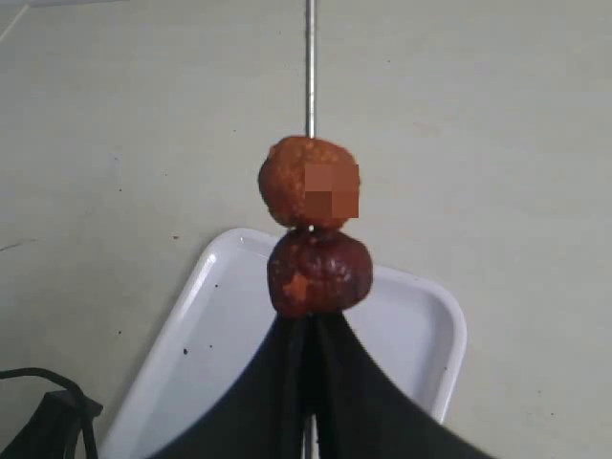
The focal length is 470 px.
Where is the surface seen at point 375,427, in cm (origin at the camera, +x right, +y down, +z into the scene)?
(1.0, 3.1, 6.8)

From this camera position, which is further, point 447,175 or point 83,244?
point 83,244

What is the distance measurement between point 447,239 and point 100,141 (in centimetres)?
37.0

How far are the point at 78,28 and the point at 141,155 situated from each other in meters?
0.307

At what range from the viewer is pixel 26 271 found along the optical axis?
0.438 m

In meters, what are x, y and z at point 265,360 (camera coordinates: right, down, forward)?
(-0.007, 0.028, 0.090)

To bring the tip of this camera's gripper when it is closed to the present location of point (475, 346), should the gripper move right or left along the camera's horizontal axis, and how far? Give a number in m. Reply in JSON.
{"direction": "right", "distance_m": 0.089}

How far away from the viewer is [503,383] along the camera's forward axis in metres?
0.238

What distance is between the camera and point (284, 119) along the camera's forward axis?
15.48 inches

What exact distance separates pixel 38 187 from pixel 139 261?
0.631 feet

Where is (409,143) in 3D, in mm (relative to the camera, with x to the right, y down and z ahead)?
(74, -48, 330)

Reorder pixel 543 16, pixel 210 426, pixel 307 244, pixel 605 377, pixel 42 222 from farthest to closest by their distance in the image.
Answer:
pixel 42 222, pixel 543 16, pixel 605 377, pixel 307 244, pixel 210 426

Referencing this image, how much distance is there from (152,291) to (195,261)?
0.041 meters

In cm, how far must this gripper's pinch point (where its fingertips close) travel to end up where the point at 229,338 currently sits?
20.6

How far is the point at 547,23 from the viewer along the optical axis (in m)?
0.330

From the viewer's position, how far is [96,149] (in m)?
0.486

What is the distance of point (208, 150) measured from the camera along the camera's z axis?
41.4 centimetres

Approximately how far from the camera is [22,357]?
15.27 inches

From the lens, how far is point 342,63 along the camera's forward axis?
39.6 centimetres

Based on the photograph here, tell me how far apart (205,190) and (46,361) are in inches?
7.16

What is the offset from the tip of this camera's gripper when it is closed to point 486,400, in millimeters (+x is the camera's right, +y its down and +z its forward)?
(89, 60, 118)

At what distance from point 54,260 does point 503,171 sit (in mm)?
381

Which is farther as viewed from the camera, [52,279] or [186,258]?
[52,279]

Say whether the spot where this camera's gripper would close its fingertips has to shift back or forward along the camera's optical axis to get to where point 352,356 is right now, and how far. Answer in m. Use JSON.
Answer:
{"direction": "back", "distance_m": 0.029}

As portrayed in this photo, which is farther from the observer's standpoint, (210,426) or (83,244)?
(83,244)

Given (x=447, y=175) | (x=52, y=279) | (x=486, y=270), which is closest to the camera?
(x=486, y=270)

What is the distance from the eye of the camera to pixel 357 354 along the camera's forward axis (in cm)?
9.2
